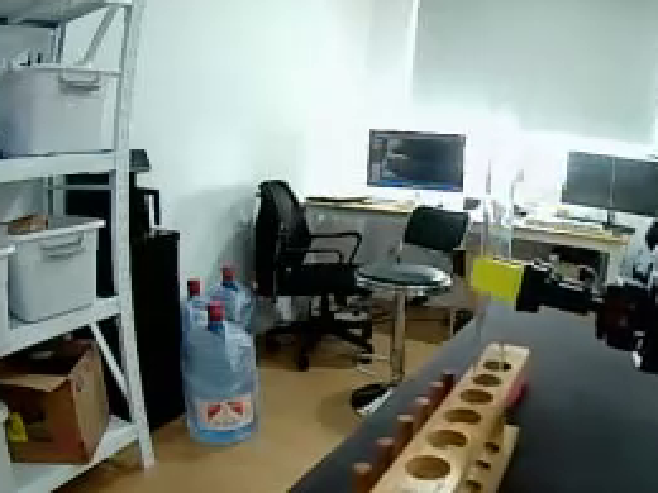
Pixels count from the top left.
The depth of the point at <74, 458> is 134 centimetres.
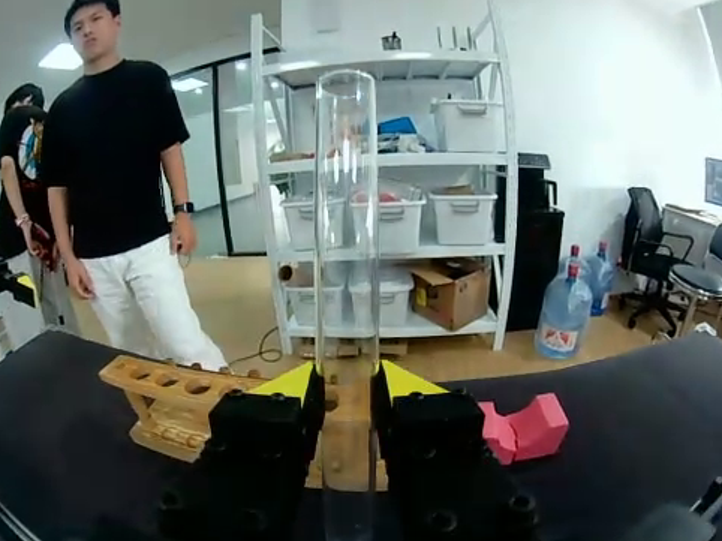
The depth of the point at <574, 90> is 141 centimetres.
